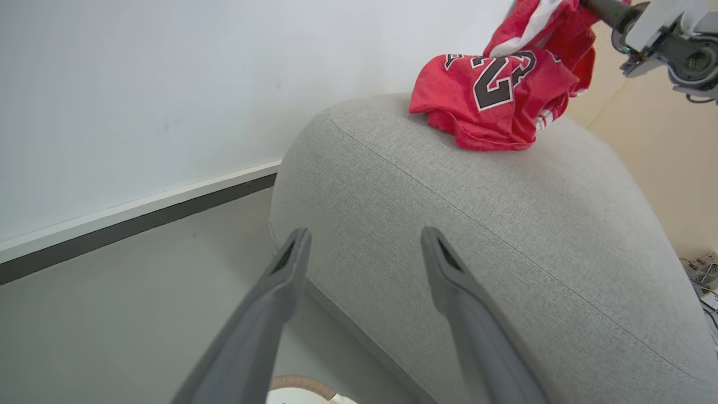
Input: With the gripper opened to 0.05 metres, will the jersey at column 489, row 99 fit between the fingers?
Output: Nope.
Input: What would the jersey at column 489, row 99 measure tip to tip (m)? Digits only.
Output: 0.206
